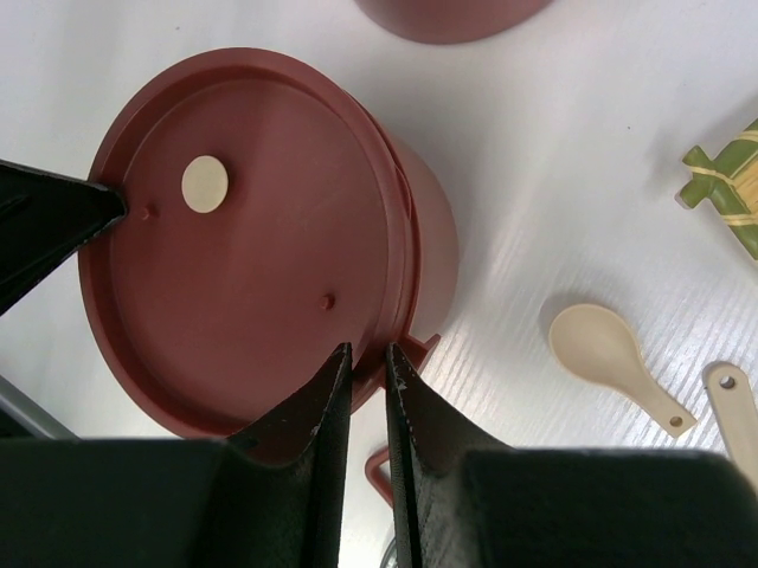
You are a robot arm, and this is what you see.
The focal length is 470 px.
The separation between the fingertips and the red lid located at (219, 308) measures 6.6 cm.
